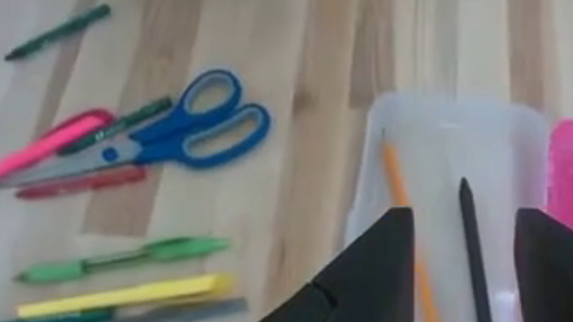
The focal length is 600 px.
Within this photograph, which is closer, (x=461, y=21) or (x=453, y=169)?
(x=453, y=169)

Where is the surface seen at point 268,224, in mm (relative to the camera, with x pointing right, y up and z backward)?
(-10, -45, -444)

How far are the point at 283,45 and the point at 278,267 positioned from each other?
0.607 ft

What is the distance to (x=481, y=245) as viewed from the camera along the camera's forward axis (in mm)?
415

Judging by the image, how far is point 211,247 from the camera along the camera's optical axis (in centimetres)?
43.8

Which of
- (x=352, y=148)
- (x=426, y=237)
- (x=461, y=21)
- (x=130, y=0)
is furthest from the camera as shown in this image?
(x=130, y=0)

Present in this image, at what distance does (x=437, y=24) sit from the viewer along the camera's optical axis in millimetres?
499

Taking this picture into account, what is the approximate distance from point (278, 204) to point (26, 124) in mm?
202

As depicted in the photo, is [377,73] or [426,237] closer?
[426,237]

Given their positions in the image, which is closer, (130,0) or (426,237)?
(426,237)

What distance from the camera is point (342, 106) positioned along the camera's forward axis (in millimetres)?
476

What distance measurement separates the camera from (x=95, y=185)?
1.540 feet

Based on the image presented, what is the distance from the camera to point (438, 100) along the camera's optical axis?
46.8 cm

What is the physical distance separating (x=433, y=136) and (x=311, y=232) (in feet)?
0.39

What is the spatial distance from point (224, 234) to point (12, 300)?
14.1 cm

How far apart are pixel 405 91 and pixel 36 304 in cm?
30.0

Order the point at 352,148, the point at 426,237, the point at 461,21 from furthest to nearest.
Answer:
the point at 461,21, the point at 352,148, the point at 426,237

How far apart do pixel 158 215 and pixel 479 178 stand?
0.772 feet

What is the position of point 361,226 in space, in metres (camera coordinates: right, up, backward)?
(0.055, -0.047, -0.433)

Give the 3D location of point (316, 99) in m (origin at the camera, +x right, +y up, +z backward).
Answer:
(0.026, 0.049, -0.481)

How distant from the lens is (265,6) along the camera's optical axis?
0.52 m

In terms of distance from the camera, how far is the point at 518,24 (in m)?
0.49

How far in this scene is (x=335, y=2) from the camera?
51.8 cm
